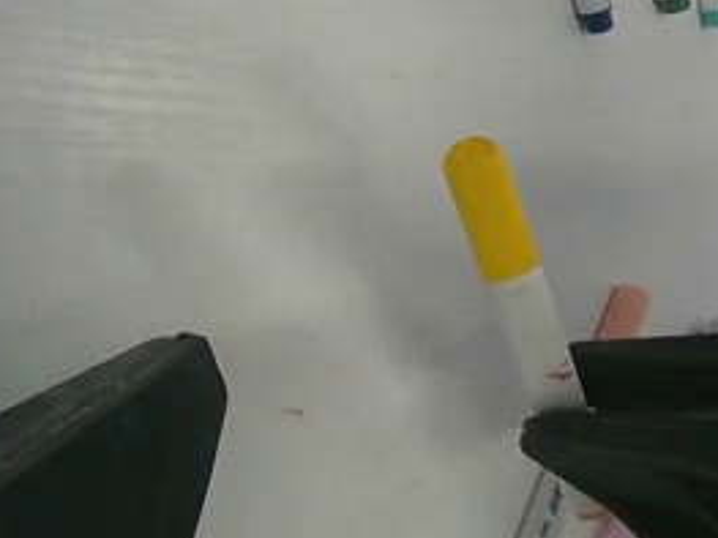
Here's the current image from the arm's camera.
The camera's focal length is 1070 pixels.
### How far off is point (83,233) from whoever took this picture? Tell me briefly.
21.7 centimeters.

### Is point (593,238) less than 80 centimeters away from where the picture was taken?
Yes

### what is distance of point (110,320) to the camera
Tell me briefly.
It's 22.3 centimeters away.

### Is point (702,315) or point (320,383) the nearer one? Tell me briefly.
That's point (320,383).

### How far is point (241,225) from where the picture was taken? Tell me briefly.
I'd say 24.4 centimeters.

### distance from camera to point (367,326)? Tell me briefly.
It's 27.4 centimeters away.

